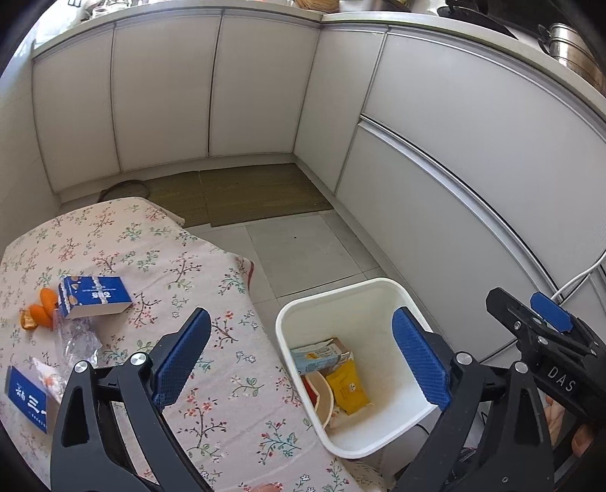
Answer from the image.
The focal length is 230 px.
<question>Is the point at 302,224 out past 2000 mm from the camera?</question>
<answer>nope</answer>
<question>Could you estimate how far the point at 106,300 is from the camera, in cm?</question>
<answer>21.1</answer>
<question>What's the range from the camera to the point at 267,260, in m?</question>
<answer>0.694</answer>
